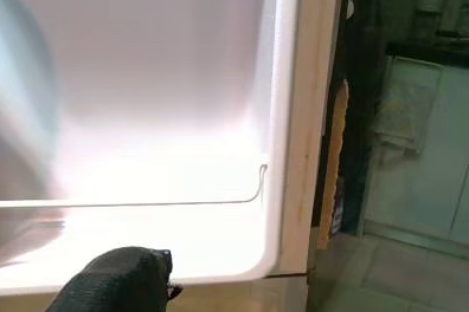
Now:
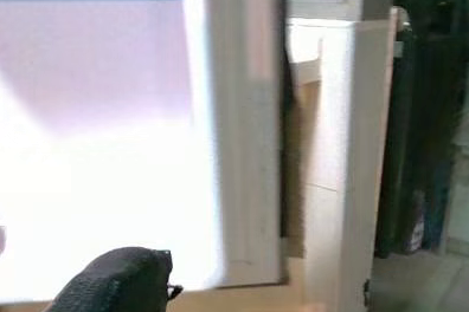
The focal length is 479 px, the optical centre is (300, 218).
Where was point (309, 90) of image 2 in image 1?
hidden
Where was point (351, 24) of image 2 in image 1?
hidden
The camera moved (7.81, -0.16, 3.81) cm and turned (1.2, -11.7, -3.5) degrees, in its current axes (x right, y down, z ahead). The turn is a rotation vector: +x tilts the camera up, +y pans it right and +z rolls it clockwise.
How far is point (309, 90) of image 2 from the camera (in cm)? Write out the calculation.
In image 1: hidden, so can't triangulate
Depth ≈ 79.7 cm
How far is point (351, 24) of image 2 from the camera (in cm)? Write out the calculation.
In image 1: hidden, so can't triangulate
Depth ≈ 73.5 cm
